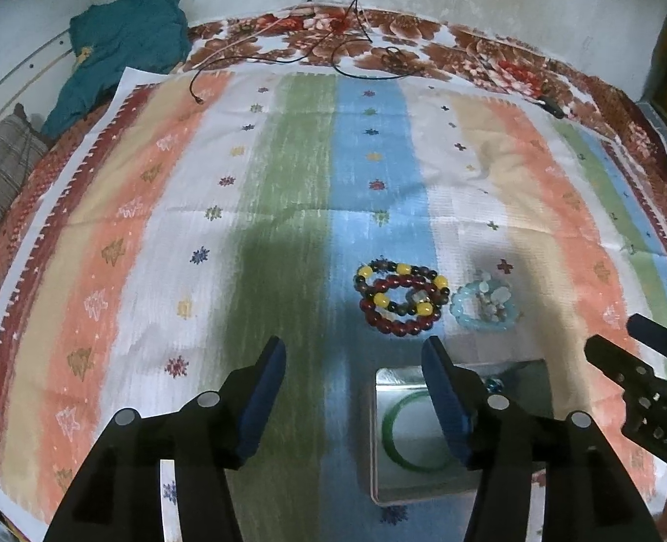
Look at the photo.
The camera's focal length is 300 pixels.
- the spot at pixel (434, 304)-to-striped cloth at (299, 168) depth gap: 9.2 centimetres
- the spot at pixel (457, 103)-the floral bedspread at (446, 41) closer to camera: the spot at pixel (457, 103)
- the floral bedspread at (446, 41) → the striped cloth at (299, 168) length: 66.0 centimetres
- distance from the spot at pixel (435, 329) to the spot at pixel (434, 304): 2.5 centimetres
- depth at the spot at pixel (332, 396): 23.1 centimetres
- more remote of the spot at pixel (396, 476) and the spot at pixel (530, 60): the spot at pixel (530, 60)
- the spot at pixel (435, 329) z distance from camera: 26.6 centimetres
